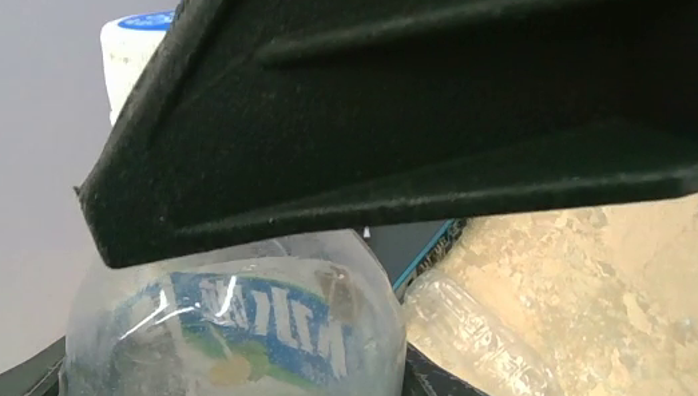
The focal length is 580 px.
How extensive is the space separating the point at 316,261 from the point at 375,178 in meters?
0.027

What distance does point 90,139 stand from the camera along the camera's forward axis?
0.693 metres

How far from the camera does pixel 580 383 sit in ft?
1.915

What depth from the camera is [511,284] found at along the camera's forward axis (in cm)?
67.8

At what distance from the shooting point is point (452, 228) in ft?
2.335

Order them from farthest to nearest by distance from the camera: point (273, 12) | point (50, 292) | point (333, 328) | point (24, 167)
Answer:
point (50, 292)
point (24, 167)
point (333, 328)
point (273, 12)

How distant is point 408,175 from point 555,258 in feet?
2.172

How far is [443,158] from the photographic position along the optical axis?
0.252 ft

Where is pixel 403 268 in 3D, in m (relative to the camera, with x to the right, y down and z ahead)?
(0.059, 0.080, 0.662)

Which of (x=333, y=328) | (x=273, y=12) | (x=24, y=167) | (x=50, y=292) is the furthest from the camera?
(x=50, y=292)

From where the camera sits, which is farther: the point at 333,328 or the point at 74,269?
the point at 74,269

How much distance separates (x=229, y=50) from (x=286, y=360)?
4.9 cm

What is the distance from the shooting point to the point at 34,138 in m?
0.627

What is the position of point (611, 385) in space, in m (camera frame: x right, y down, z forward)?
(0.250, 0.181, 0.578)

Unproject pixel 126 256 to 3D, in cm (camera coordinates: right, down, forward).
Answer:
(-3.1, 0.8, 7.6)

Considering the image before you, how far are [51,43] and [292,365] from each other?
65.5 cm

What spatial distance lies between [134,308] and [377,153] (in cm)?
4.7

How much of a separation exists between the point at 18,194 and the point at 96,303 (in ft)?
2.077

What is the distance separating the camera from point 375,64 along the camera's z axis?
74mm

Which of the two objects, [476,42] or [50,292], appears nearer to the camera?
[476,42]

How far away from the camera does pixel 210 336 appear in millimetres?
89

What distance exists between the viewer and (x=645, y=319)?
0.624m
